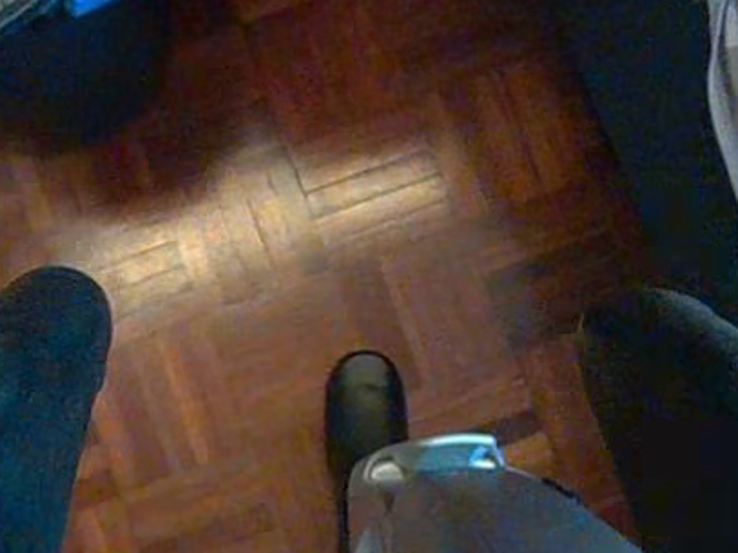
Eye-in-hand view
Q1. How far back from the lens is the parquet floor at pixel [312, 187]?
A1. It's about 65.2 cm away.

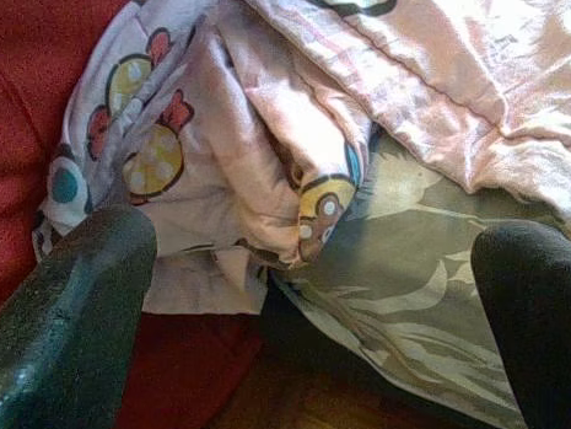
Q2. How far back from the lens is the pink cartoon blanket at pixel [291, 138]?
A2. It's about 32.9 cm away.

